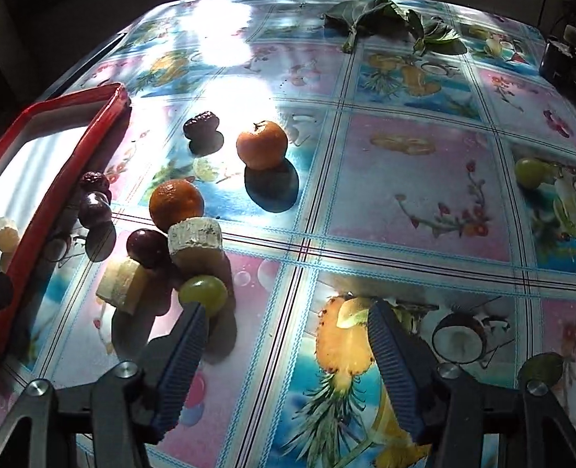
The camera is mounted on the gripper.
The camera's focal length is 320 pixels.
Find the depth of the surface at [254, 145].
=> 210mm
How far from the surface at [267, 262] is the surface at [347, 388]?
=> 85mm
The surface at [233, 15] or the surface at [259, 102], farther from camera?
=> the surface at [233, 15]
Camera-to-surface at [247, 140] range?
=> 211mm
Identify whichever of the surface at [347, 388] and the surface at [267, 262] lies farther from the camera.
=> the surface at [267, 262]
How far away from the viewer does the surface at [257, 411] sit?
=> 141mm
